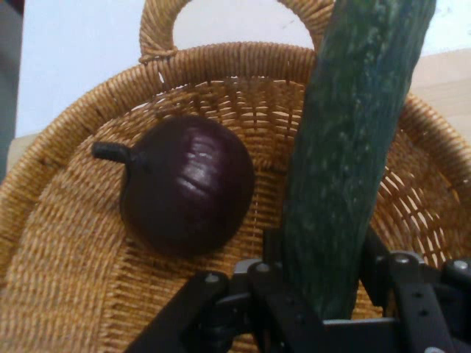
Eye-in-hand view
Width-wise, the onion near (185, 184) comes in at 74 millimetres.
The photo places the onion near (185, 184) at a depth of 219 millimetres.
